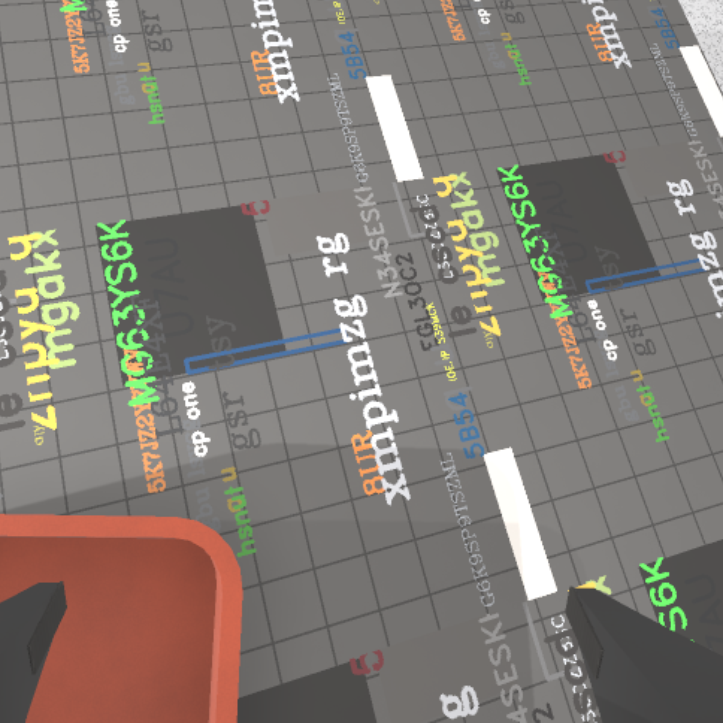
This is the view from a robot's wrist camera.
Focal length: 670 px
In the gripper's camera frame, the direction toward the bin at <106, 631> is down.
You point straight at the surface at <141, 206> after moving 9.7 cm left and 3.2 cm up.
The surface at <124, 520> lies roughly 12.6 cm from the fingertips.
From the hand's current position, the surface at <508, 393> is to the right.
For the fingertips to be even with the bin, the arm must advance 11.7 cm.
The along-axis distance from the fingertips to the surface at <508, 393> works out to 21.8 cm.
The arm's lateral step to align the jaws with the bin is 9.3 cm left.
